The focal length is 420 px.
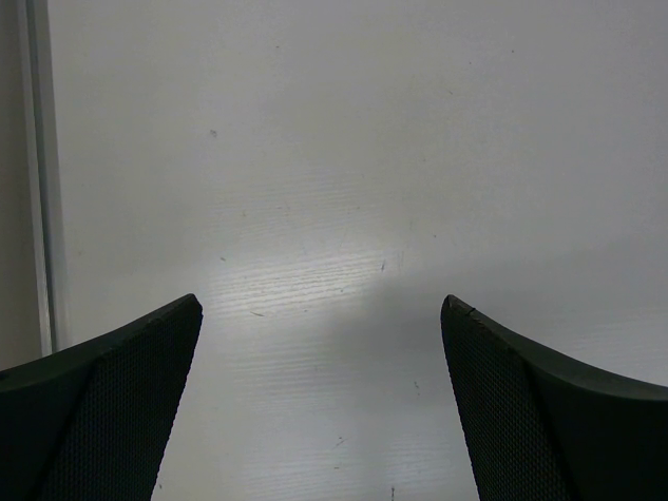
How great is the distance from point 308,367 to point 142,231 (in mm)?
195

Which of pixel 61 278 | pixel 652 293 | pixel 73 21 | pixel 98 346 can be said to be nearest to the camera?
pixel 98 346

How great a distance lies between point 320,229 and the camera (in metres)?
0.362

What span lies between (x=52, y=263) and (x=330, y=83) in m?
0.311

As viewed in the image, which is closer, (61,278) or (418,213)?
(418,213)

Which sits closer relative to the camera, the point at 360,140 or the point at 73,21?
the point at 360,140

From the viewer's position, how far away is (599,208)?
0.339m

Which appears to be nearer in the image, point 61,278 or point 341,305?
point 341,305

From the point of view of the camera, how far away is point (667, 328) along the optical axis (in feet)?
1.065

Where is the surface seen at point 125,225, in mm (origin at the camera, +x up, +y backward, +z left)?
(23, -381, 193)

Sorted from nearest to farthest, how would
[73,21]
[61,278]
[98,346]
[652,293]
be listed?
1. [98,346]
2. [652,293]
3. [61,278]
4. [73,21]

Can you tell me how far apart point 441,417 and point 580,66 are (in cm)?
31.9

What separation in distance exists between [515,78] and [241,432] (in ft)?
1.266

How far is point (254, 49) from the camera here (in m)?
0.385

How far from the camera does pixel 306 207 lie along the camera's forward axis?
365 millimetres

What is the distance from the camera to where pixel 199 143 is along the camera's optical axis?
1.251 ft

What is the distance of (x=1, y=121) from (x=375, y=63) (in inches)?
14.61

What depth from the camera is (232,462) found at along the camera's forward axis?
1.144ft

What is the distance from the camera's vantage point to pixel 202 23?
0.394 m

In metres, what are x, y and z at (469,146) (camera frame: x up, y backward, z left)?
(0.090, -0.356, -0.116)

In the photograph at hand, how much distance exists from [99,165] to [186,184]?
8.9 centimetres

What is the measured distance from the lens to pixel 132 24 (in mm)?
402

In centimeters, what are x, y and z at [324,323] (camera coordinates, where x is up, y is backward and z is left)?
(-6.2, -35.3, 0.8)
